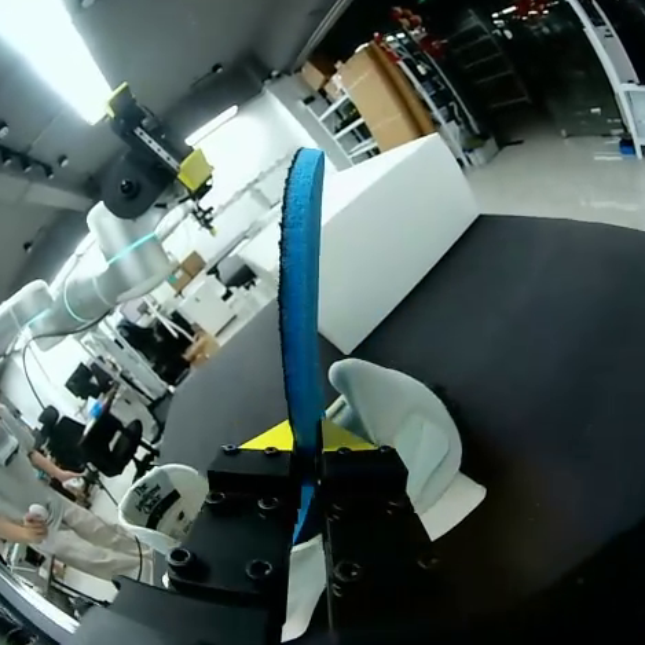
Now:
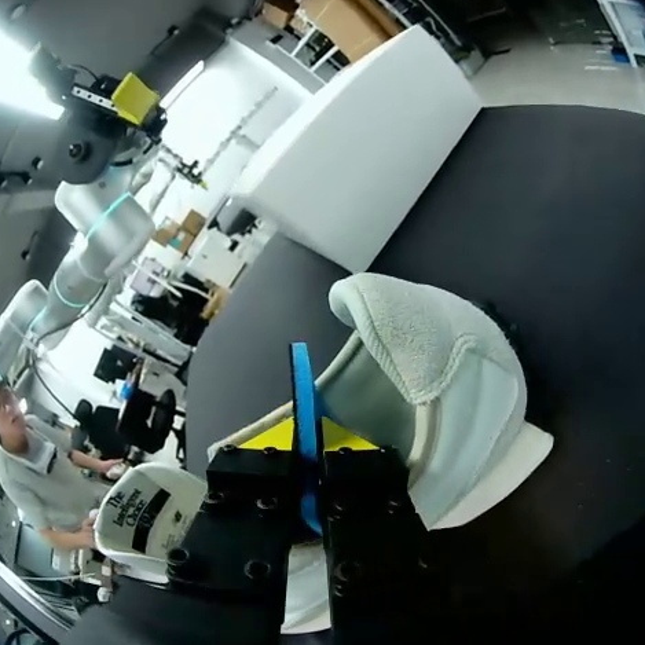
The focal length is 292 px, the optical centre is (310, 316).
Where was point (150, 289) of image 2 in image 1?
[138, 318]
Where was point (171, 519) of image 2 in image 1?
[175, 518]
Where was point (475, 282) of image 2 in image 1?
[440, 373]
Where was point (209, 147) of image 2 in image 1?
[224, 194]
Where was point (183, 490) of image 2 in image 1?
[190, 492]
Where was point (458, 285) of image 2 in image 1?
[421, 370]
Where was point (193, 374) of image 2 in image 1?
[177, 408]
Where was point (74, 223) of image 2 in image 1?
[99, 245]
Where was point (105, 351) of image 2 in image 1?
[81, 365]
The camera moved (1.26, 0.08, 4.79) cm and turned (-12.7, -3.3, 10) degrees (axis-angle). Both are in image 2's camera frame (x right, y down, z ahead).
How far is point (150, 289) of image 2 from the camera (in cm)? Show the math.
Same point in image 1: (138, 318)
Lens distortion: too large to triangulate
Depth ≈ 416.3 cm
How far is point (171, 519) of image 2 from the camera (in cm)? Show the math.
Same point in image 1: (175, 518)
Lens distortion: too large to triangulate
Depth ≈ 9.4 cm
